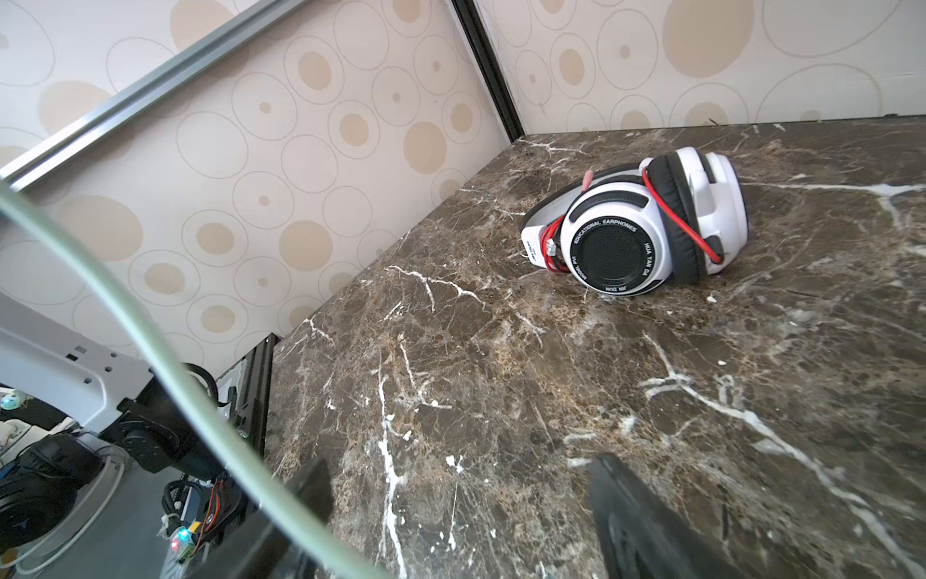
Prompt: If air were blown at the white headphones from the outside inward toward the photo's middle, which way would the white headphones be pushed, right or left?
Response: Left.

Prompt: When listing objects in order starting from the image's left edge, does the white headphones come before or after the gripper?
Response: After.

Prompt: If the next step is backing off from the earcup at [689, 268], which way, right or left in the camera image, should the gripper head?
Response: Left.

